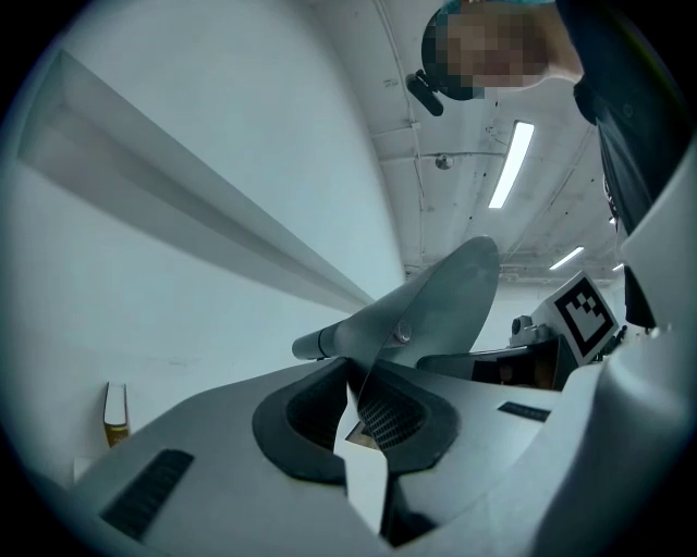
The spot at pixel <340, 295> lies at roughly 114.2 cm from the camera.
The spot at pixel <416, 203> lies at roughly 232.7 cm from the camera.
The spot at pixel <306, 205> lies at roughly 54.8 cm from the camera.
